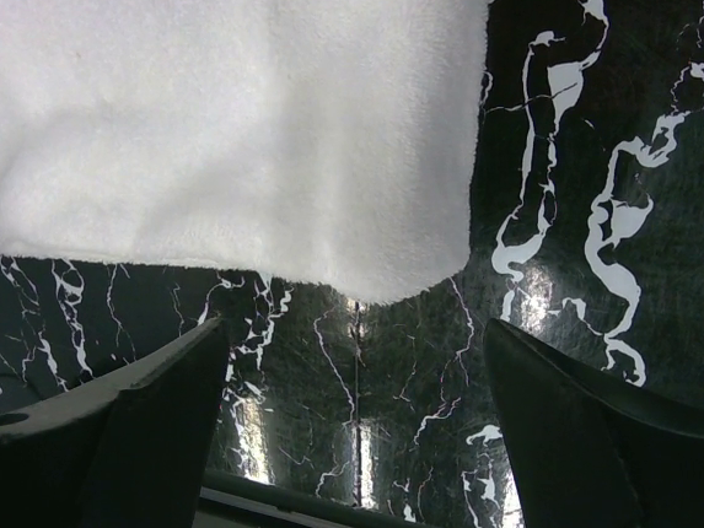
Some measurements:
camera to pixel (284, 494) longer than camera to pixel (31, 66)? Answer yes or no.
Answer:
Yes
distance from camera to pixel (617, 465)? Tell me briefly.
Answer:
The distance from the camera to pixel (617, 465) is 2.9 inches.
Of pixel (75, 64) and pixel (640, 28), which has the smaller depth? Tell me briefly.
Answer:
For pixel (75, 64) versus pixel (640, 28), closer to the camera is pixel (640, 28).
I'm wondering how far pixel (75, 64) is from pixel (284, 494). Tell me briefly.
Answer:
The direct distance between pixel (284, 494) and pixel (75, 64) works out to 11.1 inches.
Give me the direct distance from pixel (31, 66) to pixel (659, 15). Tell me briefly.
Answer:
The distance separating pixel (31, 66) and pixel (659, 15) is roughly 10.8 inches.
